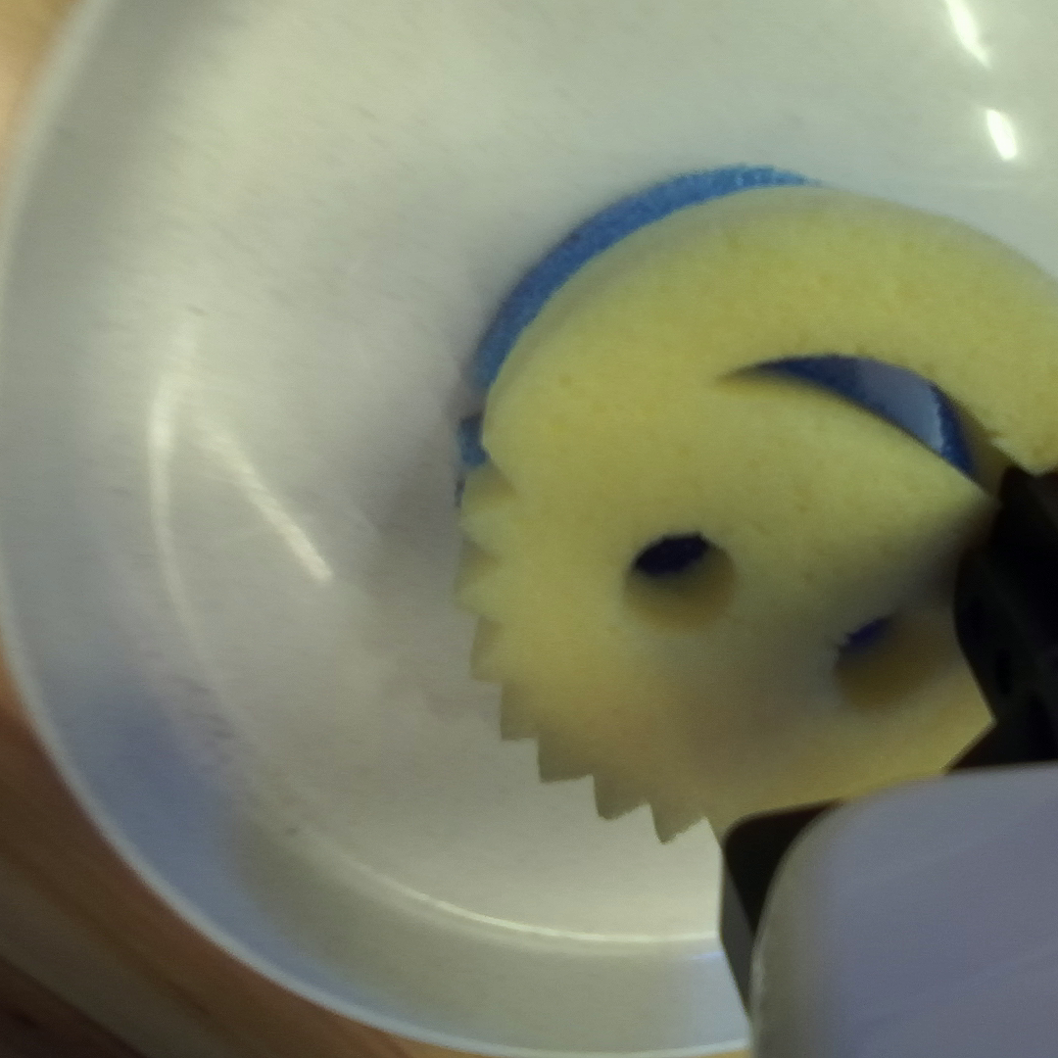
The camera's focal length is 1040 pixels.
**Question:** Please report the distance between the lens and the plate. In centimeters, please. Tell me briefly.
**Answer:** Approximately 18.6 cm.

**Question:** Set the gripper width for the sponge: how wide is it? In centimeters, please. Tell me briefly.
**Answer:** Best guess: 7.3 cm.

